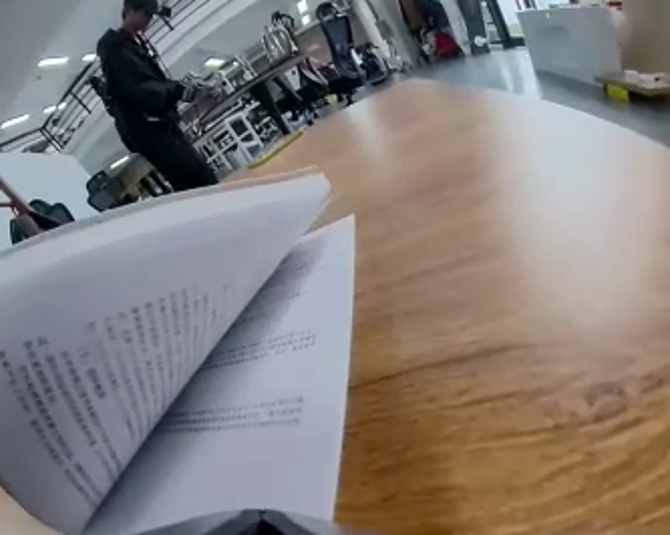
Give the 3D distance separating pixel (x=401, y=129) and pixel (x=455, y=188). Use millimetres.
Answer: Roughly 228 millimetres.
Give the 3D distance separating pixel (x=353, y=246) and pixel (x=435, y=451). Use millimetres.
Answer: Roughly 153 millimetres.
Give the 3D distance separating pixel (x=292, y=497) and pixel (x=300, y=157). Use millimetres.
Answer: Roughly 552 millimetres.
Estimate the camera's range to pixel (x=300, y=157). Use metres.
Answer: 0.561 metres.
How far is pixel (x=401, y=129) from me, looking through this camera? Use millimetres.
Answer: Estimated at 425 millimetres.
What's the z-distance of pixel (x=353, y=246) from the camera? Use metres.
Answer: Estimated at 0.221 metres.
